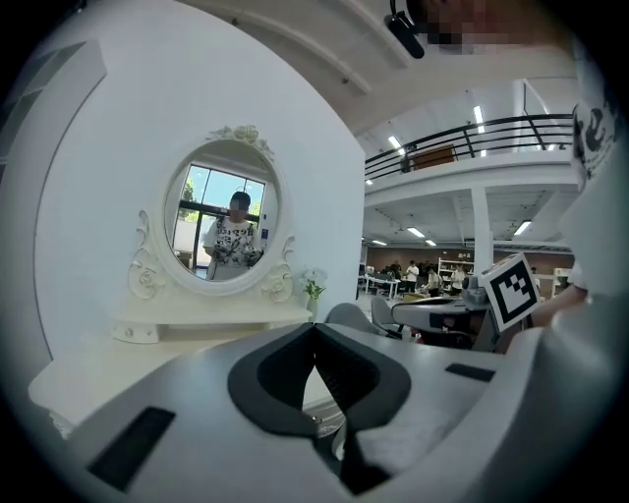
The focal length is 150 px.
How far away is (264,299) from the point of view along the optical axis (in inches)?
23.94

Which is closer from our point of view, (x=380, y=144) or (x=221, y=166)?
(x=221, y=166)

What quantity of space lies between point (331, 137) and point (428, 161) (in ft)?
9.236

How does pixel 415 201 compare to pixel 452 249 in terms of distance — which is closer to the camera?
pixel 415 201

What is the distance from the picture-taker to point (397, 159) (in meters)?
2.999

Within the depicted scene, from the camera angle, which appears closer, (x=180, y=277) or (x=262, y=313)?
(x=180, y=277)

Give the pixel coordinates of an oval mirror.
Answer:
[224, 221]

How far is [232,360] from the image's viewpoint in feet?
0.186

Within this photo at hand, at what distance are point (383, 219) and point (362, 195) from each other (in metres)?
3.436

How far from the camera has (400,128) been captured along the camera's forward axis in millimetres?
3263

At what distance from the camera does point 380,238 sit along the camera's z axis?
4.952 metres

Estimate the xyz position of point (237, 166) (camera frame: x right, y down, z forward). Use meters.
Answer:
(-0.328, -0.361, 0.545)

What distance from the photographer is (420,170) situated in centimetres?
222.9

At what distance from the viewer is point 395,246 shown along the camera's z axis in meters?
5.295

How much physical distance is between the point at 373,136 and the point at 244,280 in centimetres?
545.5

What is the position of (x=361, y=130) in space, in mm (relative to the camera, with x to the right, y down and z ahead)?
(1337, -3445, 3449)

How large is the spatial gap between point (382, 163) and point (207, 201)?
413.0 centimetres

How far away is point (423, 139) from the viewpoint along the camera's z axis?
2369 millimetres
